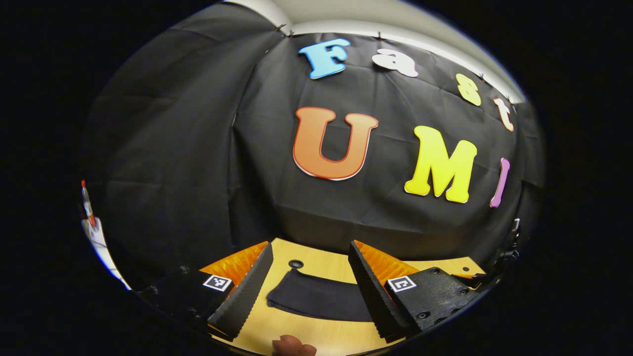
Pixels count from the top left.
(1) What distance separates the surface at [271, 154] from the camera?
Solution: It's 59.7 cm away.
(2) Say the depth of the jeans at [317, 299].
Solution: Its depth is about 31.8 cm.
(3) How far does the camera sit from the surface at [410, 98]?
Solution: 48.2 cm.
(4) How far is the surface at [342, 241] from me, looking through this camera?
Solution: 59.8 cm from the camera.
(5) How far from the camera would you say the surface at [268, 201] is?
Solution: Roughly 62.2 cm from the viewpoint.
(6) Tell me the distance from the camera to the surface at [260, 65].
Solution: 55.0 cm, roughly.
